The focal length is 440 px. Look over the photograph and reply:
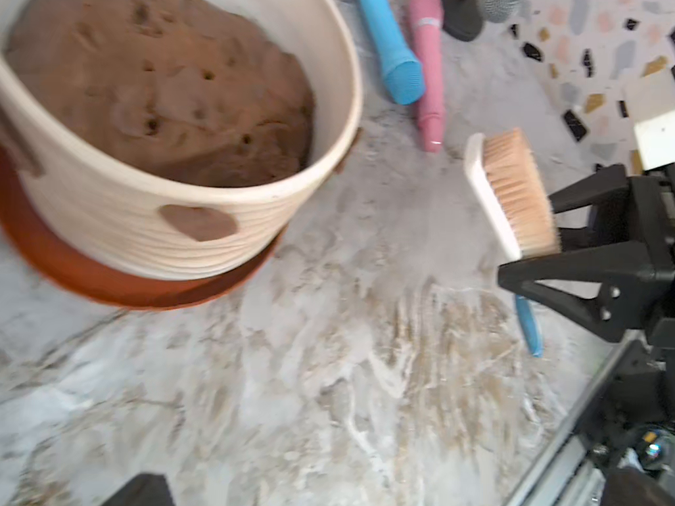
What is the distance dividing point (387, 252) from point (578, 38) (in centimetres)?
54.9

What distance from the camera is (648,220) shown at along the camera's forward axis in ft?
0.721

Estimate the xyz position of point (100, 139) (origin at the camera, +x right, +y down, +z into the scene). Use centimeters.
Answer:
(-13.7, -6.3, 27.9)

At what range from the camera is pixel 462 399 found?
45.4 cm

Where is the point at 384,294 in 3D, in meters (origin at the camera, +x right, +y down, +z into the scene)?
(0.051, 0.040, 0.455)

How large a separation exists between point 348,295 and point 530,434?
0.840 feet

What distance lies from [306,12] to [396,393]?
12.58 inches

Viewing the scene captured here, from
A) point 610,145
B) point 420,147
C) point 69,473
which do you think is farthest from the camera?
point 610,145

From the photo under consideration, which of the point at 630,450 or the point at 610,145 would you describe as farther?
the point at 610,145

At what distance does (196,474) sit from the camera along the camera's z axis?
345 mm

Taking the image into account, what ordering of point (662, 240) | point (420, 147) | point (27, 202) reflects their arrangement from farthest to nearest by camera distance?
point (420, 147) > point (27, 202) > point (662, 240)

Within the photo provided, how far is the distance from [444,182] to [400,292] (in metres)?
0.160

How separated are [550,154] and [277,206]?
551mm

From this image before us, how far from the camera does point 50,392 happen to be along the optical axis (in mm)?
328

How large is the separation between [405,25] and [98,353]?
0.521 m

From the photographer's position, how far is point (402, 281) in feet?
1.539

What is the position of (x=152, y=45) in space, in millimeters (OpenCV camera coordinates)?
(-120, -129, 307)

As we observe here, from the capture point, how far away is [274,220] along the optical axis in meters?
0.286

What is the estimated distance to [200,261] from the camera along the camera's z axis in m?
0.313

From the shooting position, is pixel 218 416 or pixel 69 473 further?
pixel 218 416

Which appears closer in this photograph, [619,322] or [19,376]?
[619,322]

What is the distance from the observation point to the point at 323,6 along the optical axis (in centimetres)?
30.8

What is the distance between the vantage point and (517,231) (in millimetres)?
243
